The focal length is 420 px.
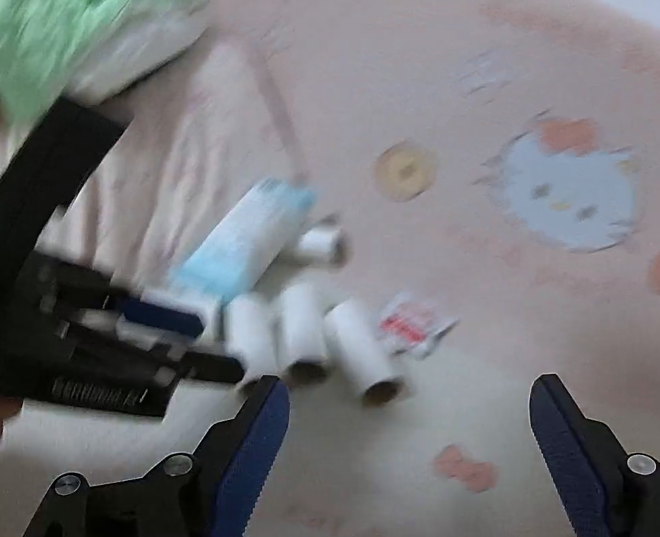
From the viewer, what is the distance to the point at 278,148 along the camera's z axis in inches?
21.04

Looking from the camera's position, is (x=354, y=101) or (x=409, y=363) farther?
(x=354, y=101)

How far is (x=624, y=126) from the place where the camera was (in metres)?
0.37

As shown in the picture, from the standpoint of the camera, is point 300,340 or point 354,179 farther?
point 354,179

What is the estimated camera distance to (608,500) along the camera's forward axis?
56mm

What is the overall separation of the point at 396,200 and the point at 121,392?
16.57 inches

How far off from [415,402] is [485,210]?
0.24m

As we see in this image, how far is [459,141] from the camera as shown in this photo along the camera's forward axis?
1.497ft

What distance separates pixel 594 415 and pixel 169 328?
1.383 feet

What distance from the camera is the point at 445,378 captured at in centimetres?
39.9

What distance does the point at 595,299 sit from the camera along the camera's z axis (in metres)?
0.42

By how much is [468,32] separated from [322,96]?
20.3 centimetres

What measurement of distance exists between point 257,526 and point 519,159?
44.9 cm

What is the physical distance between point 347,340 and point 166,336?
0.20m

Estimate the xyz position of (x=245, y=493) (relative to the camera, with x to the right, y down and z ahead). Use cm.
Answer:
(-2.0, 4.8, 8.1)

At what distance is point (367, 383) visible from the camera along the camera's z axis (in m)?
0.35

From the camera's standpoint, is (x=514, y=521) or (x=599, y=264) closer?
(x=514, y=521)

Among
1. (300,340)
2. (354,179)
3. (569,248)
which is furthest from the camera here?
(354,179)

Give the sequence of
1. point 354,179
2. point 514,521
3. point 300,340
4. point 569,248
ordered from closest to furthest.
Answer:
point 514,521, point 300,340, point 569,248, point 354,179

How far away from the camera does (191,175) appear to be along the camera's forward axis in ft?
1.50

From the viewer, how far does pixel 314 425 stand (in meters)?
0.34

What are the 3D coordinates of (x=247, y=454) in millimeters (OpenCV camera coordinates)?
(-20, 41, 86)

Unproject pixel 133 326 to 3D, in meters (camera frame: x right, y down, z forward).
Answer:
(-0.108, 0.031, 0.209)
